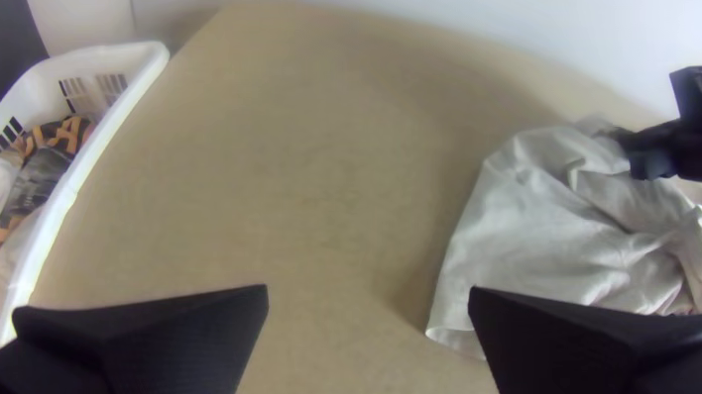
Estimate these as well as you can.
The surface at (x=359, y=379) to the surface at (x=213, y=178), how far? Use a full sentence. A string stretched from the surface at (x=359, y=379) to the surface at (x=213, y=178) would measure 18.9 centimeters.
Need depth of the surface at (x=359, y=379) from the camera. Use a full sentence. The surface at (x=359, y=379) lies at roughly 18.9 centimeters from the camera.
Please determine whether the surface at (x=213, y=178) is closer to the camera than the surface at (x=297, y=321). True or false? False
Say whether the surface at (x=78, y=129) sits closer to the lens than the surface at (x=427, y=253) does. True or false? False
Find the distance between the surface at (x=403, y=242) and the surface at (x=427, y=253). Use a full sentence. The direct distance between the surface at (x=403, y=242) and the surface at (x=427, y=253) works out to 2.0 centimeters.
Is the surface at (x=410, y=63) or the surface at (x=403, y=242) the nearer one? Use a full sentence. Between the surface at (x=403, y=242) and the surface at (x=410, y=63), the nearer to the camera turns out to be the surface at (x=403, y=242).
